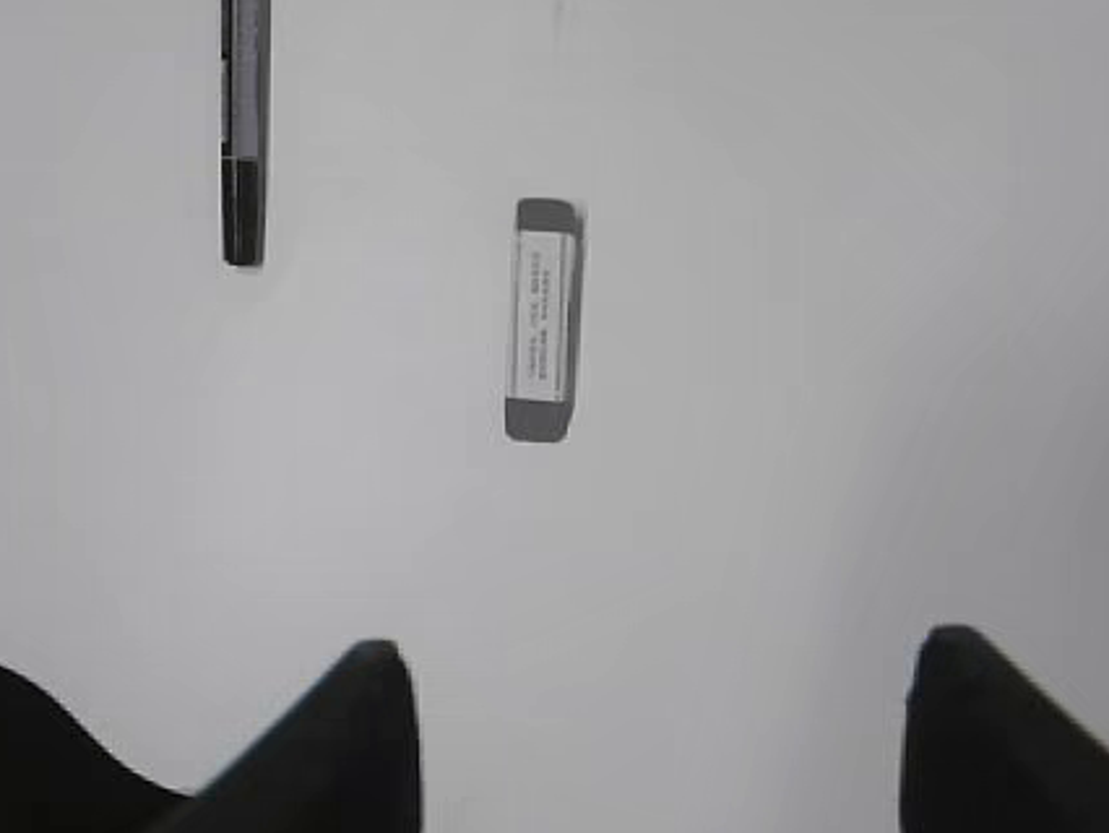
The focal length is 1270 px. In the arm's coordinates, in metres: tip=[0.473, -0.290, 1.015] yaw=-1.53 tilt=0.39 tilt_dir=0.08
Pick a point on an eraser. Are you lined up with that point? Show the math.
Eraser: at (540, 318)
Going straight down, the gripper lands at: (667, 527)
Gap right in the picture ≈ -0.034 m
Gap up in the picture ≈ 0.057 m
Picture right, in the arm's axes = (cos(yaw), sin(yaw)) = (cos(-1.53), sin(-1.53)) = (0.041, -0.999)
Picture up, in the arm's axes = (-sin(yaw), cos(yaw)) = (0.999, 0.041)
Move = gap right × picture right + gap up × picture up = -0.034 × (0.041, -0.999) + 0.057 × (0.999, 0.041) = (0.056, 0.036) m
Goal = tip + move = (0.473, -0.290) + (0.056, 0.036) = (0.529, -0.254) m
Distance to move = √(0.056² + 0.036²) = 0.067 m
Lined up (within 0.02 m)? 0.067 ≥ 0.02, so no
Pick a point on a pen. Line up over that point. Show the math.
Pen: at (246, 68)
Going straight down, the gripper lands at: (667, 527)
Gap right in the picture ≈ -0.110 m
Gap up in the picture ≈ 0.124 m
Picture right, in the arm's axes = (cos(yaw), sin(yaw)) = (cos(-1.53), sin(-1.53)) = (0.041, -0.999)
Picture up, in the arm's axes = (-sin(yaw), cos(yaw)) = (0.999, 0.041)
Move = gap right × picture right + gap up × picture up = -0.110 × (0.041, -0.999) + 0.124 × (0.999, 0.041) = (0.119, 0.115) m
Goal = tip + move = (0.473, -0.290) + (0.119, 0.115) = (0.592, -0.175) m
Distance to move = √(0.119² + 0.115²) = 0.165 m
Lined up before moving (within 0.02 m)? 0.165 ≥ 0.02, so no
